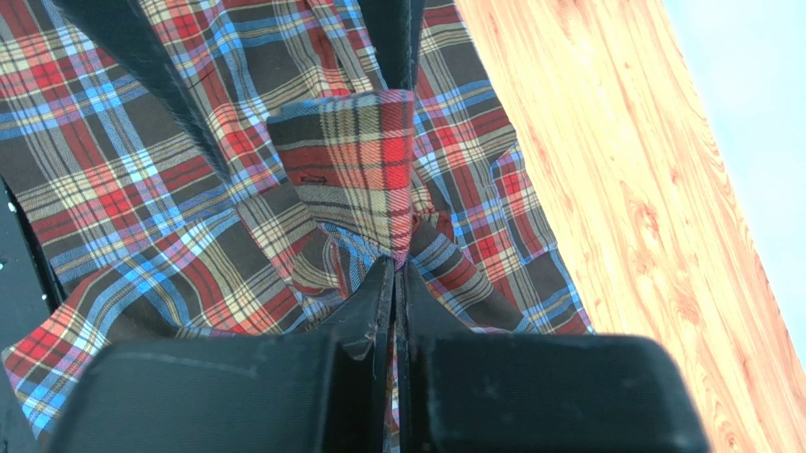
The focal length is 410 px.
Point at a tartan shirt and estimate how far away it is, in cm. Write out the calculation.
Position in the image: (191, 255)
Endpoints: (29, 220), (510, 123)
Span in pixels = √((510 − 29)² + (220 − 123)²) = 491 px
True span ≈ 42.5 cm
Distance from the camera = focal length × true span ÷ span in pixels = 410 × 42.5 ÷ 491 = 35.5 cm
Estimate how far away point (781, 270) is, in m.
0.51
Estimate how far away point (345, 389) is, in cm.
4.5
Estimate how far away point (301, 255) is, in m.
0.34
